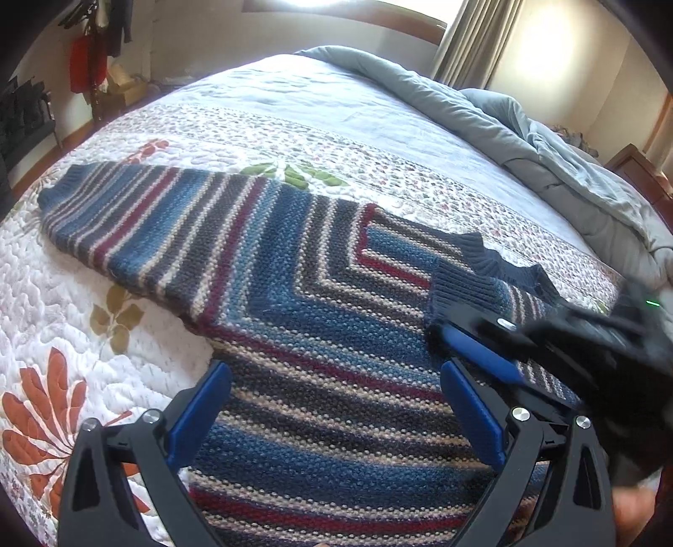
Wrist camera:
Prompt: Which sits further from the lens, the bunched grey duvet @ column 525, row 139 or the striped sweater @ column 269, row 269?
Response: The bunched grey duvet

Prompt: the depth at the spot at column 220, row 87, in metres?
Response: 0.488 m

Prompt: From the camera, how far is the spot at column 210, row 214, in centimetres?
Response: 19.9 cm

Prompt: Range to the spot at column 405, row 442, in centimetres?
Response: 14.0 cm

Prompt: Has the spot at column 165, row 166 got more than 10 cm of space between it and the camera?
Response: Yep

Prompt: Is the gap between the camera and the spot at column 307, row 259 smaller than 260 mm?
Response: Yep

